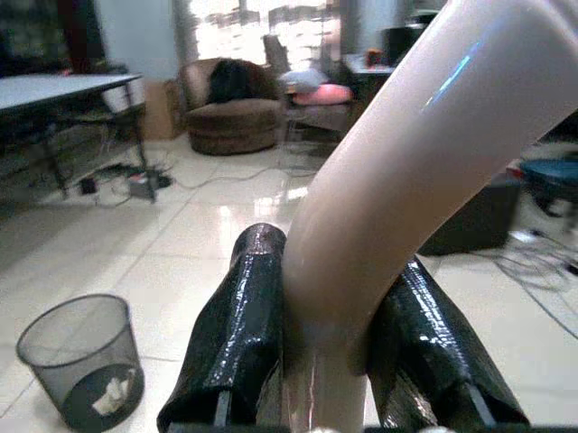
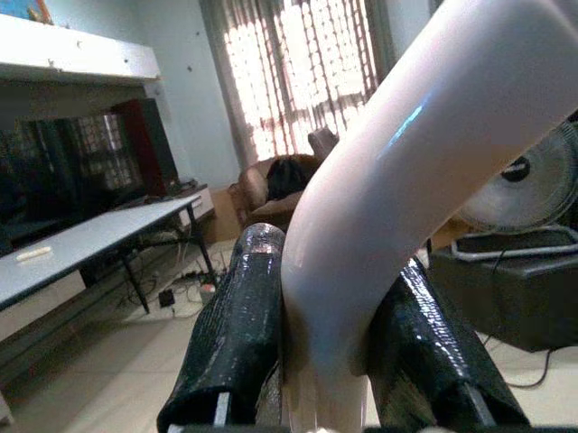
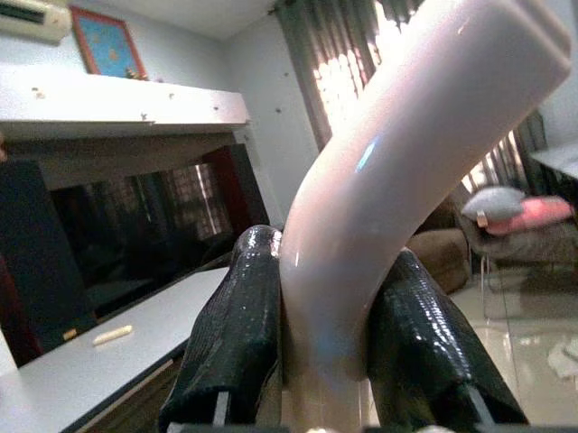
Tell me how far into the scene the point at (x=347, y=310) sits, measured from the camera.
~66 millimetres

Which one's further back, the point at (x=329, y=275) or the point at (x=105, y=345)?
The point at (x=105, y=345)

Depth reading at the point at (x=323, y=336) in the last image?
~69 millimetres

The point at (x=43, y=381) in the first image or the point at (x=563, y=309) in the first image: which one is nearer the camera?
The point at (x=43, y=381) in the first image

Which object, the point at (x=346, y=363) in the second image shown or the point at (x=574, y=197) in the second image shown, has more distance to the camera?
The point at (x=574, y=197) in the second image shown

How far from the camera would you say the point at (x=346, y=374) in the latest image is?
~74 millimetres

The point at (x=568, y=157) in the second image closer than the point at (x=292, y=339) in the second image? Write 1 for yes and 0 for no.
0

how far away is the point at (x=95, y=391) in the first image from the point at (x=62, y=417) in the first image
~167 millimetres

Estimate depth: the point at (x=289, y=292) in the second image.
~70 millimetres

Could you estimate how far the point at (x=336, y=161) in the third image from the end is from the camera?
~64 millimetres

